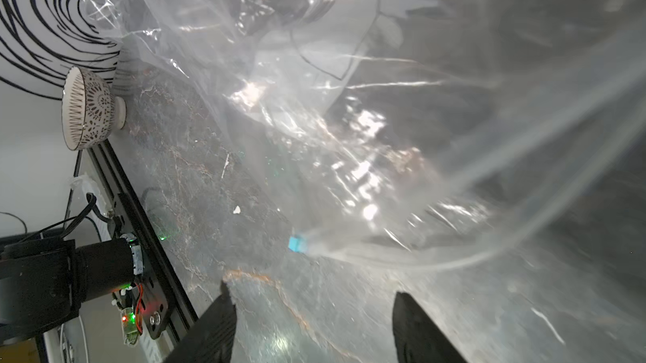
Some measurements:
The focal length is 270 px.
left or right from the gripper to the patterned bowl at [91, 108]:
Left.
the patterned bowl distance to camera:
36.4 centimetres.
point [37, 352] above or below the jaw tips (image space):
Below.
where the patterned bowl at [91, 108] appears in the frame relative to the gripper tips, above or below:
Above.
